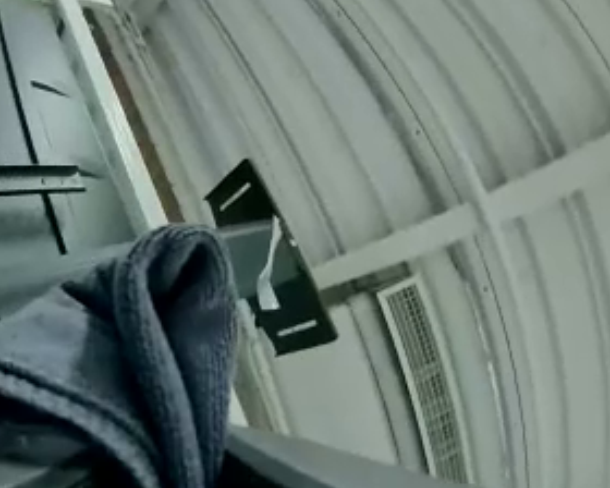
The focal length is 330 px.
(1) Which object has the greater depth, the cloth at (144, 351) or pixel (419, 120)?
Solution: pixel (419, 120)
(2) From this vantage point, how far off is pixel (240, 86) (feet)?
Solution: 5 feet
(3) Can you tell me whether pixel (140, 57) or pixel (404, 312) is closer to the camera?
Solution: pixel (404, 312)
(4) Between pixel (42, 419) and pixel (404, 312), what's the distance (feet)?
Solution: 4 feet
